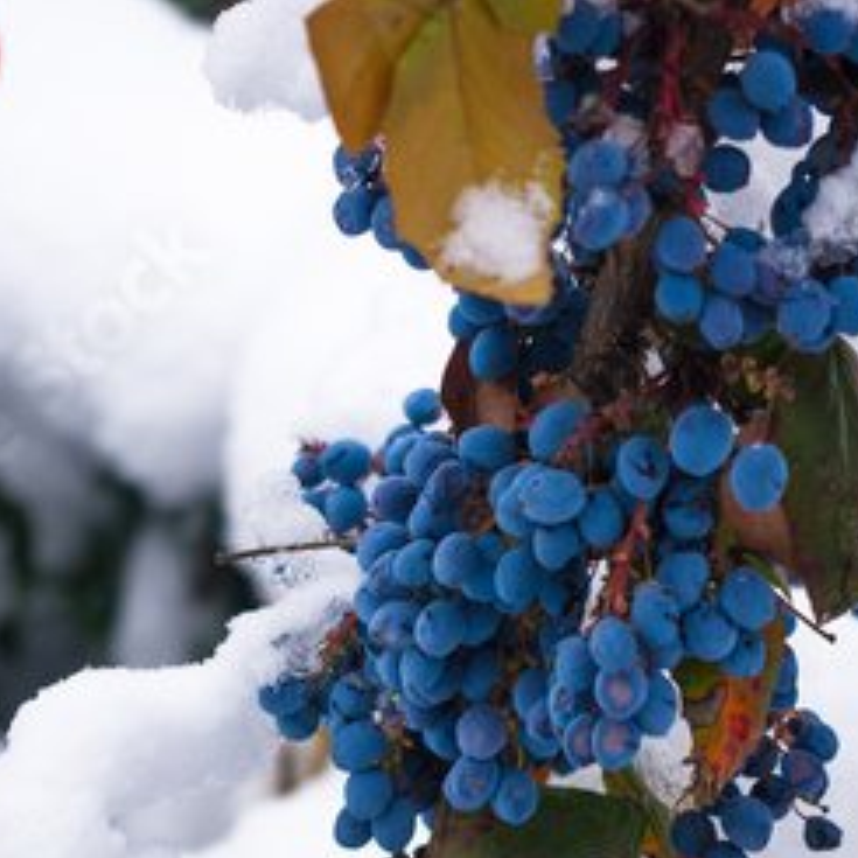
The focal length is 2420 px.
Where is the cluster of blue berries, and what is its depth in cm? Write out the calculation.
Location: (527, 632)
Edges: (267, 688), (793, 618)
Apparent size = sqrt((793 - 267)^2 + (688 - 618)^2) = 531 px
Physical size: about 8.5 cm
Distance = focal length * physical size / apparent size = 2420 * 8.5 / 531 = 38.7 cm
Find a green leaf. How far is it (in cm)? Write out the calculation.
Location: (831, 481)
Edges: (831, 348), (831, 618)
Apparent size = 618 - 348 = 270 px
Physical size: about 4.3 cm
Distance = focal length * physical size / apparent size = 2420 * 4.3 / 270 = 38.5 cm
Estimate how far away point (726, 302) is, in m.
0.365
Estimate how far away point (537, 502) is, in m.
0.368
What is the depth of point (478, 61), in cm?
34.7
